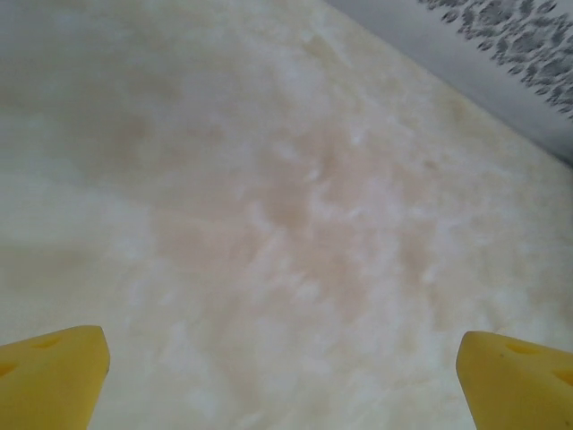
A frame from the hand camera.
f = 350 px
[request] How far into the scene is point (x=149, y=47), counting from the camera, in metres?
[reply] About 0.219 m.
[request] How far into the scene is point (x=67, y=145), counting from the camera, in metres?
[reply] About 0.184 m.
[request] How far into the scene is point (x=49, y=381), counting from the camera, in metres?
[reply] About 0.073 m.
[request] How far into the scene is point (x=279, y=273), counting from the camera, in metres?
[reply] About 0.235 m.
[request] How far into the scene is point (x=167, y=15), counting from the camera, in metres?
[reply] About 0.230 m.
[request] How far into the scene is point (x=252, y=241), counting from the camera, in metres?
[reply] About 0.229 m.
